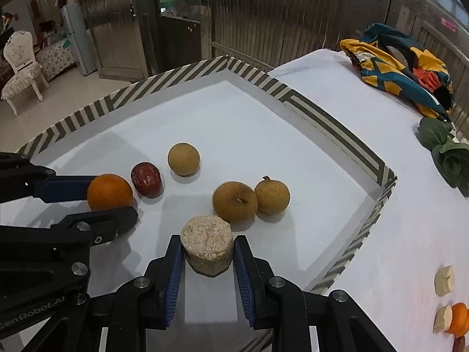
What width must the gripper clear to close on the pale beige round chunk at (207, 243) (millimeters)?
~27 mm

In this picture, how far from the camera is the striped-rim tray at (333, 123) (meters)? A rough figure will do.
~0.15 m

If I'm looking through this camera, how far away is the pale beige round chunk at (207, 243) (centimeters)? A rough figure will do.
~11 cm

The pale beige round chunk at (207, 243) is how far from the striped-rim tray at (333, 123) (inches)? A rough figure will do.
~6 in

